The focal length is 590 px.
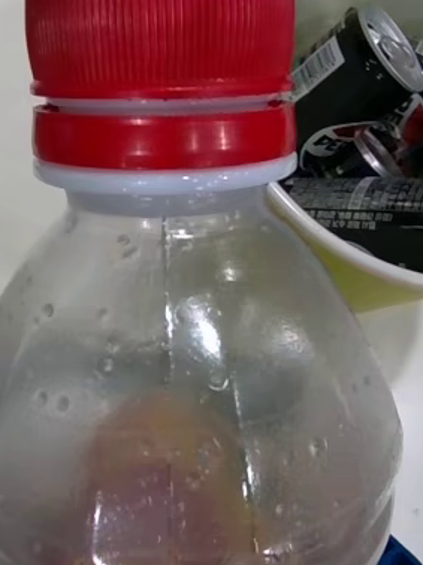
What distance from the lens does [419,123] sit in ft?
1.099

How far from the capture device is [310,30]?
14.47 inches

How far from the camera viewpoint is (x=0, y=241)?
0.444m

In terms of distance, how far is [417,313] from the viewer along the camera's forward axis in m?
0.472

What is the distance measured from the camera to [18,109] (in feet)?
1.542

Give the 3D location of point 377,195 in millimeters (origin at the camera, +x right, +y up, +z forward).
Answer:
(81, 42, 294)

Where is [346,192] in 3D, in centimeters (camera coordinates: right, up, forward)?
(6.8, 4.5, 30.5)

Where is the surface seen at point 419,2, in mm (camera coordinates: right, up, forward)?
(121, 163, 361)

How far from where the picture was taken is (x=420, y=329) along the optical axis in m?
0.469

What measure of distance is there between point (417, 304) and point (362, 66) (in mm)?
221

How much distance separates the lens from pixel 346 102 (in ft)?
1.076

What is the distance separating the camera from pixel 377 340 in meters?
0.463

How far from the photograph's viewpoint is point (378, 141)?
0.334m
